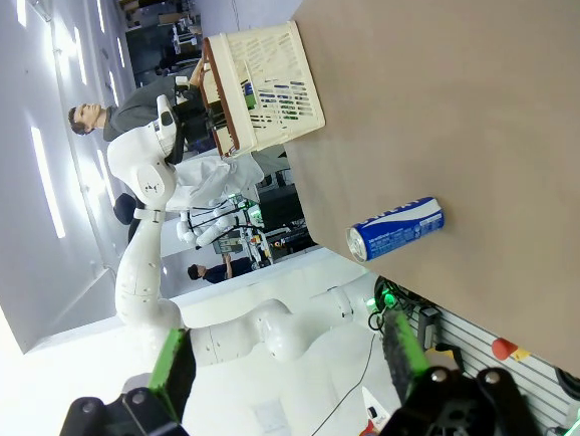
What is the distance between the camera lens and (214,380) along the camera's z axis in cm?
119.5

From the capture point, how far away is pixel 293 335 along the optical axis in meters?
0.92

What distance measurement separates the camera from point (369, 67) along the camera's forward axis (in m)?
0.53

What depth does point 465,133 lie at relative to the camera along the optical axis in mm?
384

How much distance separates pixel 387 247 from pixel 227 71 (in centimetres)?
48.8

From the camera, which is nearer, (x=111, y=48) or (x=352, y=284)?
(x=352, y=284)

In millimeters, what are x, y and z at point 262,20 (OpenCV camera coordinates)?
(-270, -1916, 3135)

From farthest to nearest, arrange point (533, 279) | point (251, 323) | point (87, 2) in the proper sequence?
point (87, 2) → point (251, 323) → point (533, 279)

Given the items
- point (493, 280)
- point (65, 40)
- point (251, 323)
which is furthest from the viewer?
point (65, 40)

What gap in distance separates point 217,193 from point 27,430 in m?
1.65

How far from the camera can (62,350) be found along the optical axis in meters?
1.19

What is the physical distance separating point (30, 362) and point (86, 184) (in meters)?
3.20

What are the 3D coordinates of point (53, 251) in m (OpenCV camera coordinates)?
(-2.119, 0.285, 2.737)

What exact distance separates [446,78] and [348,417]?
135.0 cm

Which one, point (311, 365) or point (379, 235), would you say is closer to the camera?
point (379, 235)

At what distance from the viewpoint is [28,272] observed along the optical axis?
7.438 feet

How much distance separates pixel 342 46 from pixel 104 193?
452.7 centimetres

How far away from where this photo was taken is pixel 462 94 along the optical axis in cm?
36.6

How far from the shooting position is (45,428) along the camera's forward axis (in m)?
1.17

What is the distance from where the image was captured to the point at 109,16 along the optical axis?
5.60 meters

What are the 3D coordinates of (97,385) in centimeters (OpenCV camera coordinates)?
(-79.3, 67.9, 122.0)

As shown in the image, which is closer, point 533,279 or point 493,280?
point 533,279

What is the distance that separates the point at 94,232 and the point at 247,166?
8.514 ft
